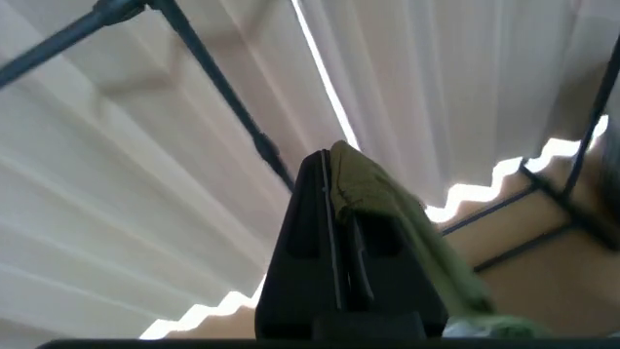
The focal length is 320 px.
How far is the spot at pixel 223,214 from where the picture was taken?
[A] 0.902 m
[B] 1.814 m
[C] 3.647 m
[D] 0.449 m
A
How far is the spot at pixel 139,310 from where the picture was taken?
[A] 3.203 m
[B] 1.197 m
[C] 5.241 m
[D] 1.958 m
B
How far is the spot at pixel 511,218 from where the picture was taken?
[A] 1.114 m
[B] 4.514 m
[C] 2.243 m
A
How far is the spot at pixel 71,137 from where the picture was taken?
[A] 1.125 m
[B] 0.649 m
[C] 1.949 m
B
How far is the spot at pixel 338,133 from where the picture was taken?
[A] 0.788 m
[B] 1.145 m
A
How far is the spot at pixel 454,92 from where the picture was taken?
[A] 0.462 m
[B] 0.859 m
B
